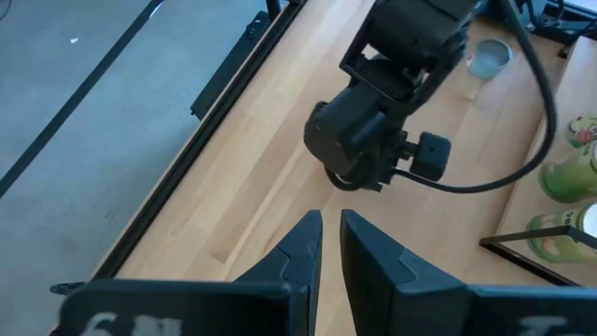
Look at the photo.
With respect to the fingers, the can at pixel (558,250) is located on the right.
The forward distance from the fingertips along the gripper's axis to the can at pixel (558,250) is 225 mm.
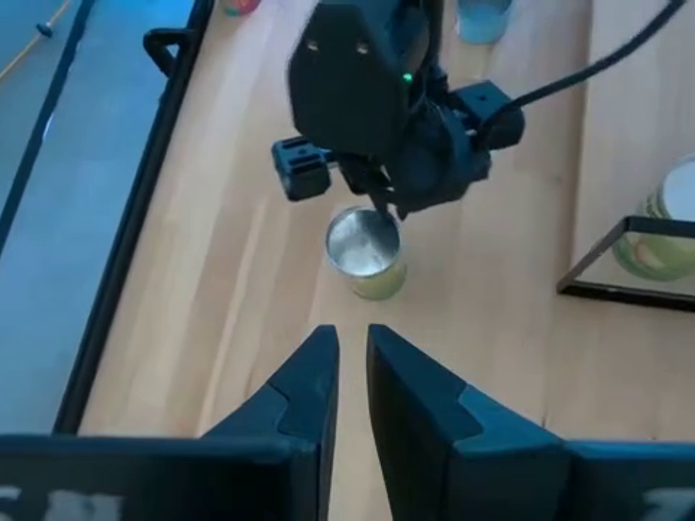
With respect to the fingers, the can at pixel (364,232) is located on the right.
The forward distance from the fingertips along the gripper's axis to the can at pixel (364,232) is 302 mm.
